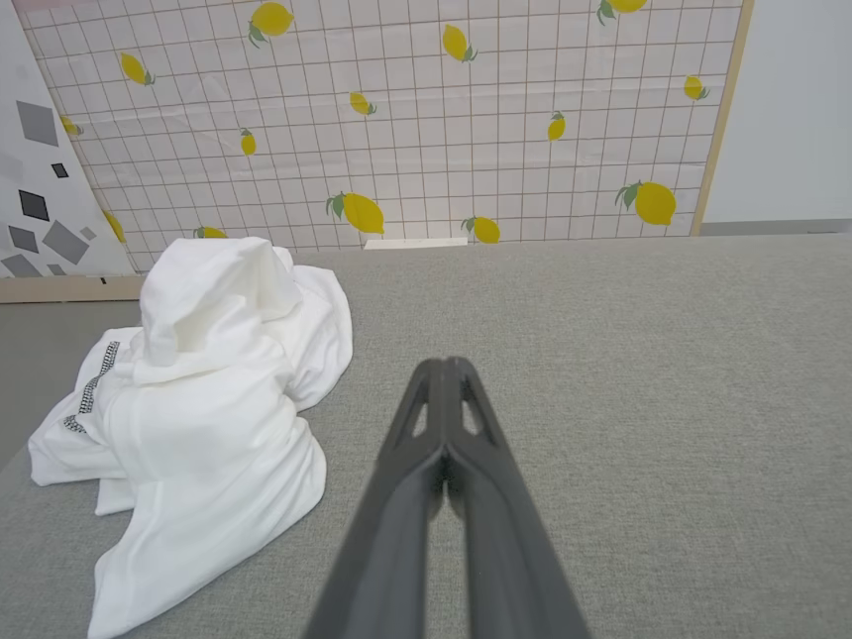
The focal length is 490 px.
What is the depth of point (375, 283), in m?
0.444
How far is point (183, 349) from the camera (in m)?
0.271
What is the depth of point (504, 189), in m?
0.954
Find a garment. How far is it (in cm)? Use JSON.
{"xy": [198, 417], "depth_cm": 24.9}
